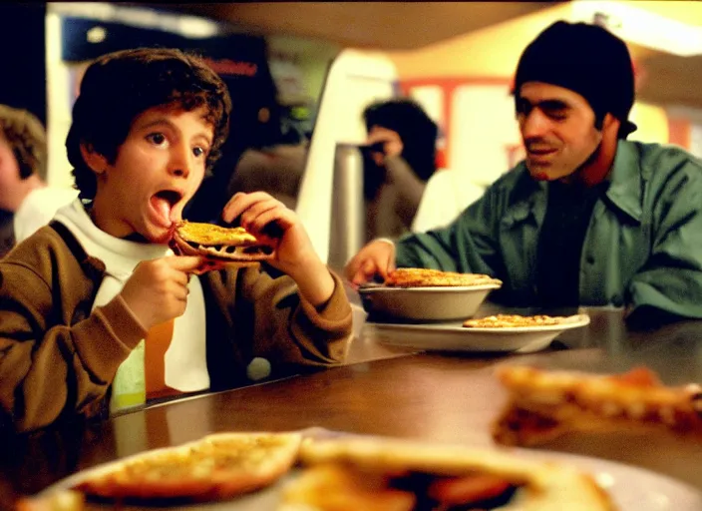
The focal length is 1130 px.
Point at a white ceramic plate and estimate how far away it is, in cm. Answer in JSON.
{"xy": [471, 336], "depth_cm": 132.7}
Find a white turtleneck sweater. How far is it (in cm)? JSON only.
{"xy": [113, 282], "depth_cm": 120.0}
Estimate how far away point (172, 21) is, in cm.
133.6
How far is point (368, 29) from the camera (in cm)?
156.2
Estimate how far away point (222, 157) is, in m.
1.317
